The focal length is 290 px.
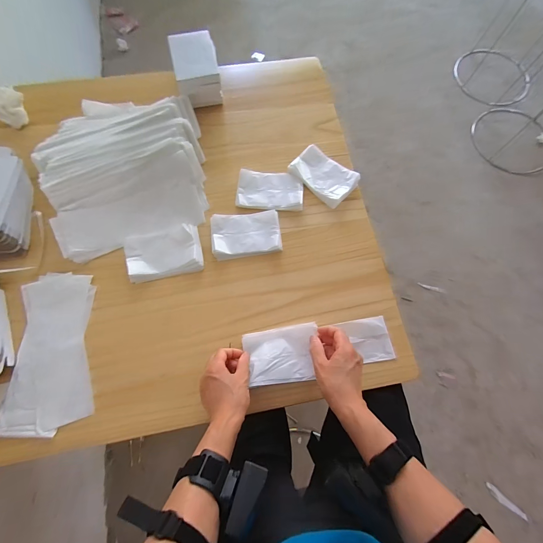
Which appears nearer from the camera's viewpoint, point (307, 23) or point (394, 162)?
point (394, 162)

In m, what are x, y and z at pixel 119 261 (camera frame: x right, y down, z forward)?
(-0.280, -0.019, 0.540)

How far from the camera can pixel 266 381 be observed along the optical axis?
18.22 inches

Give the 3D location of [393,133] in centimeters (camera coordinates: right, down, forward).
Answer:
(54.0, -61.4, 130.3)

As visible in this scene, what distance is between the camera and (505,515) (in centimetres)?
81.1

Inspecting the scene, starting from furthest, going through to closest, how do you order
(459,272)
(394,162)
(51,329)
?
(394,162)
(459,272)
(51,329)

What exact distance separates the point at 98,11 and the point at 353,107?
118.8 centimetres

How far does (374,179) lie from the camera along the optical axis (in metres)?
1.30

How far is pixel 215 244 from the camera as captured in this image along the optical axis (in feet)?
1.79

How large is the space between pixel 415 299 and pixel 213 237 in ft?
2.67

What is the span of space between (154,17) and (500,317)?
1.90m

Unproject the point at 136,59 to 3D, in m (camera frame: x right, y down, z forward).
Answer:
(-0.588, -0.922, 1.279)

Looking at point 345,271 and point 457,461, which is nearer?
point 345,271

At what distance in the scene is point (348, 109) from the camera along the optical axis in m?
1.35

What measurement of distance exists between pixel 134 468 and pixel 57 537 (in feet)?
0.80

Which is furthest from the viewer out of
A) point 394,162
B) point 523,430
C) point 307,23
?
point 307,23

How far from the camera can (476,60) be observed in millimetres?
1259

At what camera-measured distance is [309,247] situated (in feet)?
1.80

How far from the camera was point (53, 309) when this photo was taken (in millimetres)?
496

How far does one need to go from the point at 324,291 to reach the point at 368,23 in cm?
145.7

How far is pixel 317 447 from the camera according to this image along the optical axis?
1.700ft

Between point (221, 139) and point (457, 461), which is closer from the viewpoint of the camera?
point (221, 139)

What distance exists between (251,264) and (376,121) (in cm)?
114.3
